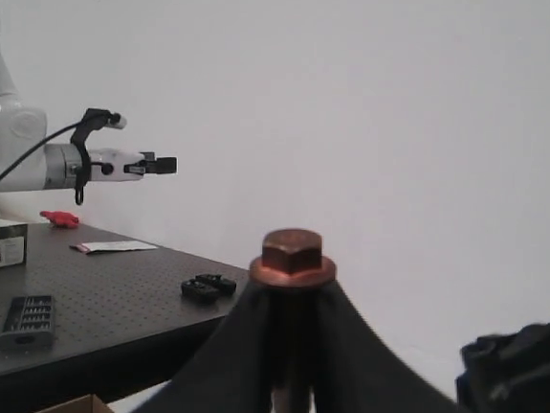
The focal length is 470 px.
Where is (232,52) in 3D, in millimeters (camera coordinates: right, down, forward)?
(-100, -368, 1114)

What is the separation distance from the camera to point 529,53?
0.721 meters

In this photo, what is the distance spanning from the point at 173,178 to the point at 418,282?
2.422 ft

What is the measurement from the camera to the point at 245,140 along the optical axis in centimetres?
112.7

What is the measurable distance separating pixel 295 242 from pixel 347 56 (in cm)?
88.8

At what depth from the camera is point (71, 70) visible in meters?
1.596

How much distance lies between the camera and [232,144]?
1154 millimetres

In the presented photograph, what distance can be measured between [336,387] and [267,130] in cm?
102.4

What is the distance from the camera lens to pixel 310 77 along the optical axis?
98.7cm

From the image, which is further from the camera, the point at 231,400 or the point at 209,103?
the point at 209,103

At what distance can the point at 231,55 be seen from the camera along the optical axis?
1.118 metres

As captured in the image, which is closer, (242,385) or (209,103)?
(242,385)

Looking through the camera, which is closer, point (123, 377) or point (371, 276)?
point (123, 377)

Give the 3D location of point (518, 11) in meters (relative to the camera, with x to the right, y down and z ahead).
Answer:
(0.382, -0.304, 0.723)

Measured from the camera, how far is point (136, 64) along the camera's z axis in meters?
1.361

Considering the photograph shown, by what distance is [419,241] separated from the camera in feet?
2.840

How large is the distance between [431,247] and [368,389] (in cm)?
82.7

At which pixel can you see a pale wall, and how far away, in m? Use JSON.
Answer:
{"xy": [410, 117], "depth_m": 0.856}
